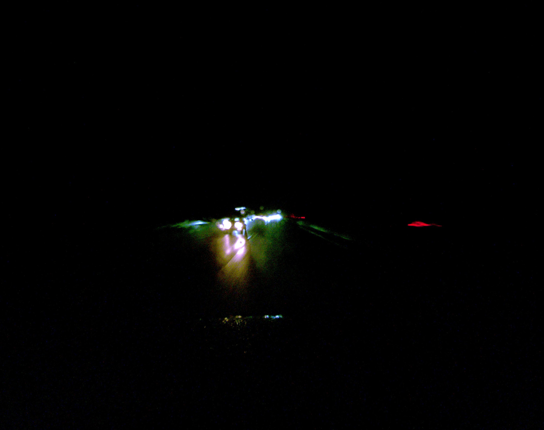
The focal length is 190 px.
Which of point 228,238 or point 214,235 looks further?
point 214,235

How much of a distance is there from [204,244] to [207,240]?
66.6 inches

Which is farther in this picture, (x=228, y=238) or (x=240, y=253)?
(x=228, y=238)

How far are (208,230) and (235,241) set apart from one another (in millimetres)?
12846

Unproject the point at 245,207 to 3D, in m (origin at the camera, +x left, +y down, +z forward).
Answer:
(6.26, -2.18, 43.31)

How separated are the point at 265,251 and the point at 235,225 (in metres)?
9.96

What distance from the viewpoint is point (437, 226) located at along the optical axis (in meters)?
19.1

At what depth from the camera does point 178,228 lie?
992 inches

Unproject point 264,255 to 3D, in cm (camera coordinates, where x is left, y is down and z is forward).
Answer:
(36, 160, 799)

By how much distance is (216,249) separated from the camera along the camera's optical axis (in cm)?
981

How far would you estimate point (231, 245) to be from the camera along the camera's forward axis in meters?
11.1

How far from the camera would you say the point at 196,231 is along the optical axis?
22.9m

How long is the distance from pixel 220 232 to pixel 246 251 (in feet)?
40.2

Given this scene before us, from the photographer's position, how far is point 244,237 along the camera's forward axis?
14658 mm

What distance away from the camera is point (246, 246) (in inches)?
419

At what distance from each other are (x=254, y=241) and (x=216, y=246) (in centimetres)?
267

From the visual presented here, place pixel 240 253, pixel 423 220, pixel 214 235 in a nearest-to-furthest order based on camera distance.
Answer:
pixel 240 253 → pixel 214 235 → pixel 423 220

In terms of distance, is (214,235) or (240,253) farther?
(214,235)

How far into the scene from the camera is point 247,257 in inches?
299

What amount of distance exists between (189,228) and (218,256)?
22133mm

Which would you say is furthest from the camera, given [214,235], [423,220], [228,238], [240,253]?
[423,220]

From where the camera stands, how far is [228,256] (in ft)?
26.3

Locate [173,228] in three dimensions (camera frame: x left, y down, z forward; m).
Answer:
(14.32, 1.61, 27.42)
